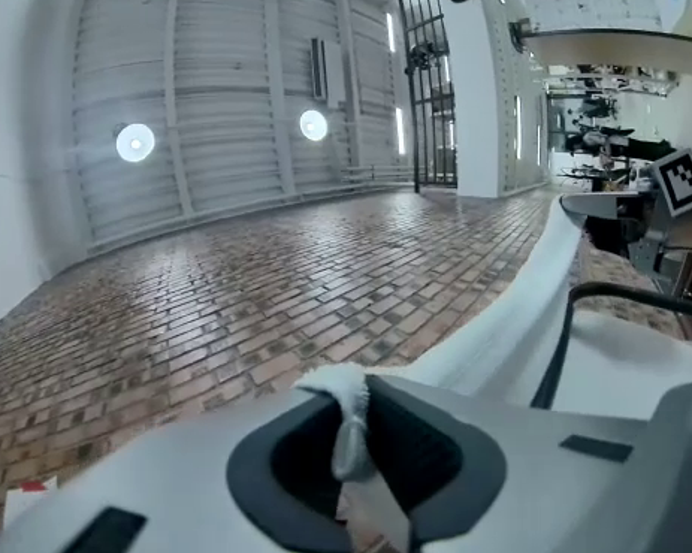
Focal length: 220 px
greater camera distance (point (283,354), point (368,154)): point (368,154)
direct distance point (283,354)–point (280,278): 0.5 metres
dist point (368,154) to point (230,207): 3.4 metres
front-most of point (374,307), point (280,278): point (374,307)
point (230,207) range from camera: 3.5 metres
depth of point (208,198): 3.4 metres
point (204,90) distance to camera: 2.7 metres
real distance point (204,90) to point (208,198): 1.9 metres
